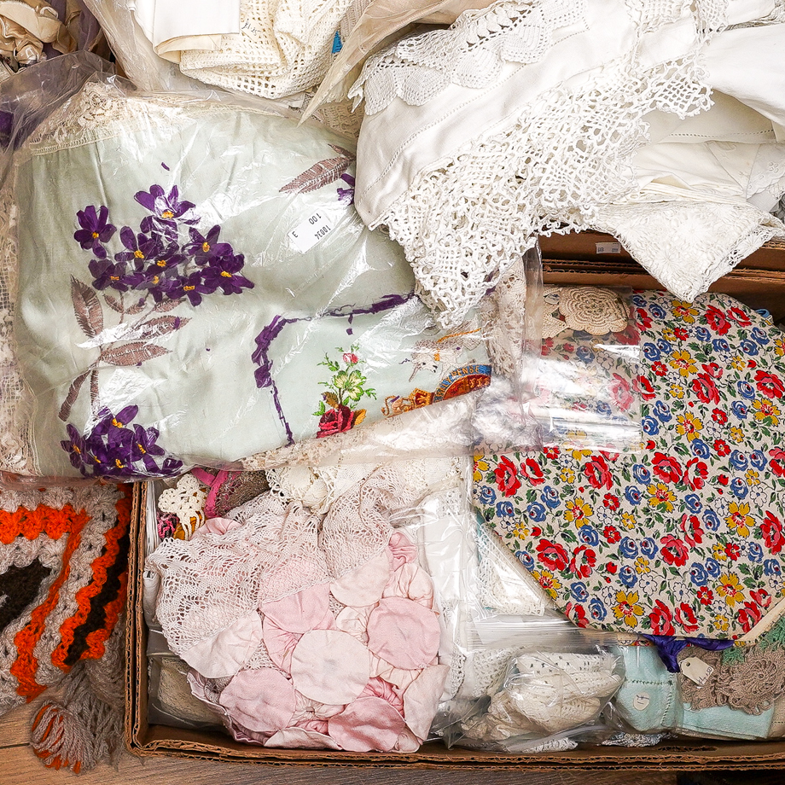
[request] closer to camera: the embroidered white cloth at (589, 109) or the spot at (691, 329)?
[reply] the embroidered white cloth at (589, 109)
[request] I want to know how far the clear plastic bag at (309, 616) is from the spot at (293, 580). Use inches.
[reply] About 1.1 inches apart.
[request] Depth reading at the pale pink cloth at (334, 659)? Use inches.
[reply] 36.0 inches or so.
